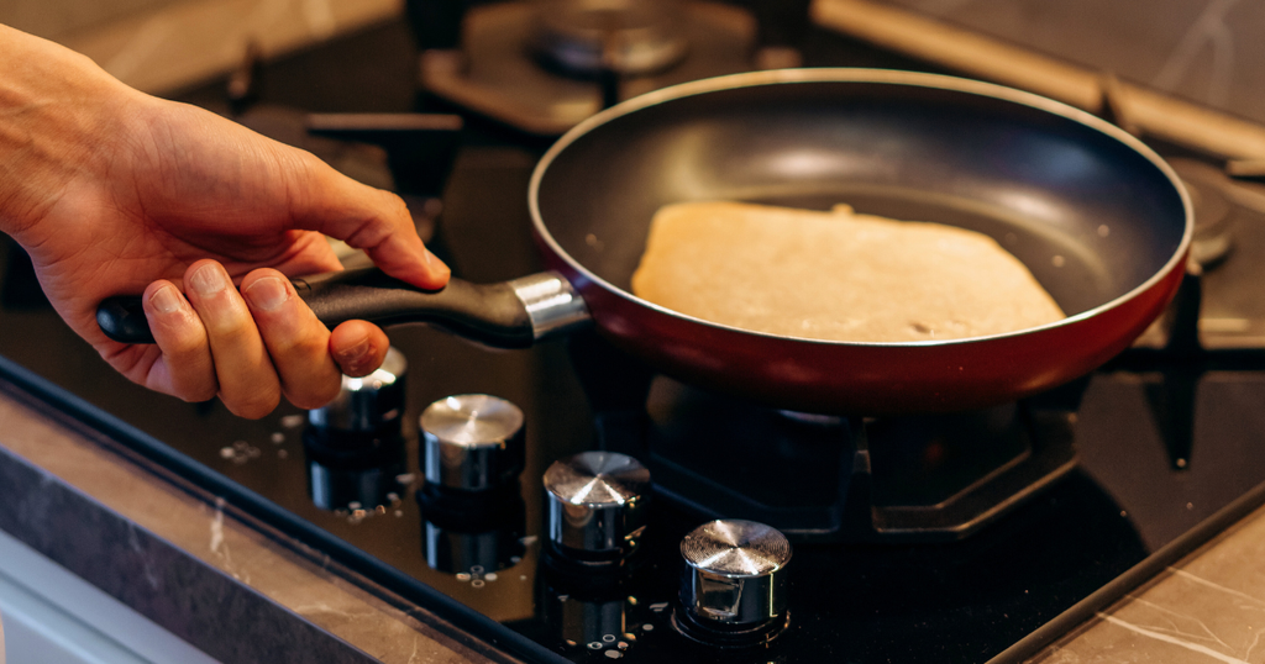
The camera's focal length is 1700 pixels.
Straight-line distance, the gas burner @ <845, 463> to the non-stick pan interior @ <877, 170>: 22.1 centimeters.
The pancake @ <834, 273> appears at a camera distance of 64.1 centimeters.
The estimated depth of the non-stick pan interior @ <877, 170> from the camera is 72.9 centimeters.
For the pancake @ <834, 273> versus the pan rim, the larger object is the pan rim.
